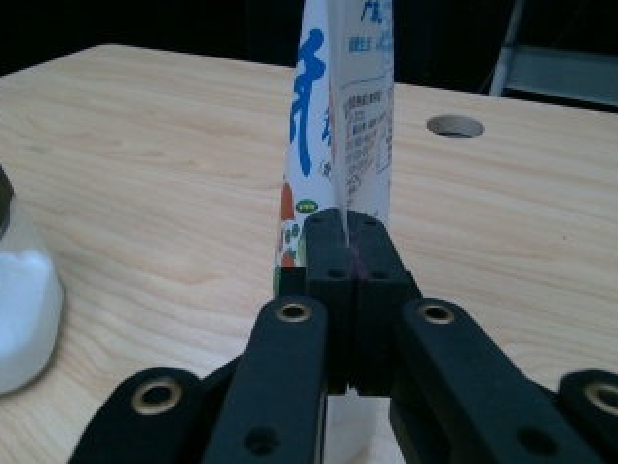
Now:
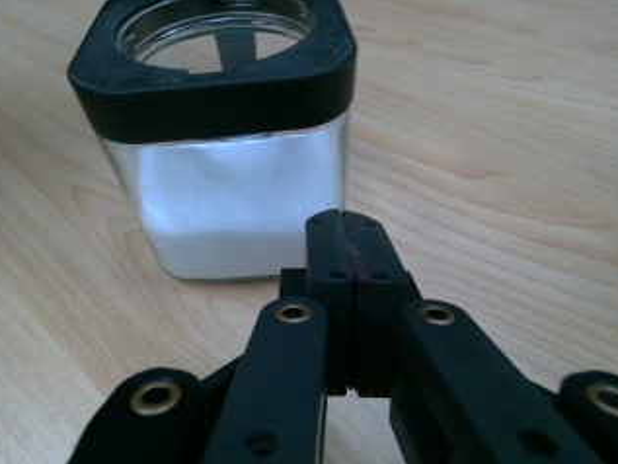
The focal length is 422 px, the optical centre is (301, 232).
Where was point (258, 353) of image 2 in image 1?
on the gripper
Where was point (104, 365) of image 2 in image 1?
out of view
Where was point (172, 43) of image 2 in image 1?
out of view
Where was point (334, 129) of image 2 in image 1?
out of view
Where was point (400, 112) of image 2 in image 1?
[155, 229]
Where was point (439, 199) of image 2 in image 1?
[157, 306]
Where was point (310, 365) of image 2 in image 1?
on the gripper
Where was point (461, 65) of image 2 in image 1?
[222, 180]
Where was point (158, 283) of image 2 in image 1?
out of view
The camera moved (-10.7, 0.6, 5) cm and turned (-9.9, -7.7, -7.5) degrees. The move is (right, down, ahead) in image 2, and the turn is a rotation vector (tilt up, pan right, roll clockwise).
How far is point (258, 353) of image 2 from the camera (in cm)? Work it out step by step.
Same point in image 1: it moves with the camera, so can't triangulate
Estimated depth ≈ 6.3 cm
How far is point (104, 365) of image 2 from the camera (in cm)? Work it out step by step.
Same point in image 1: out of view, so can't triangulate
Estimated depth ≈ 13.7 cm
